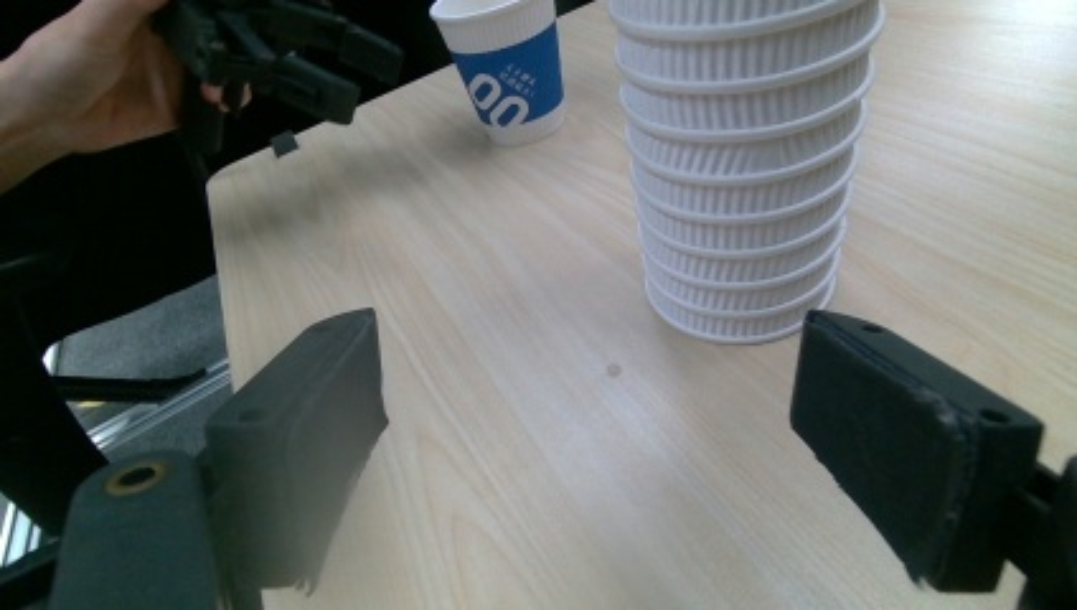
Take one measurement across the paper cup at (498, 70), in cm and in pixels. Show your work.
Physical size ≈ 6.5 cm
Opposite edges: (459, 74), (560, 64)
Apparent size = √((560 - 459)² + (74 - 64)²) = 101 px
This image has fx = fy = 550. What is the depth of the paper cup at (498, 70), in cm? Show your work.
Distance = focal length · physical size / apparent size = 550 · 6.5 / 101 = 35.4 cm
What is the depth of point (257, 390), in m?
0.073
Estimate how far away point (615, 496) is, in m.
0.185
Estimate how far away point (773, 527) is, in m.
0.167
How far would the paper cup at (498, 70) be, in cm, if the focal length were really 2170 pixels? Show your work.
Distance = focal length · physical size / apparent size = 2170 · 6.5 / 101 = 139.7 cm
